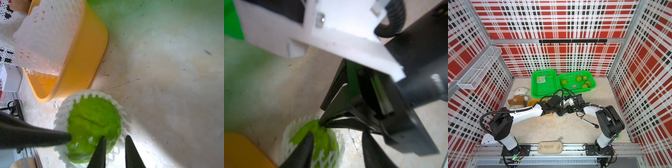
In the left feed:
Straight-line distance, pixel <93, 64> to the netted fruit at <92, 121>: 0.09 metres.
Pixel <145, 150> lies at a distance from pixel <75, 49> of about 0.14 metres.
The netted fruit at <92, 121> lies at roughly 0.10 metres from the camera.
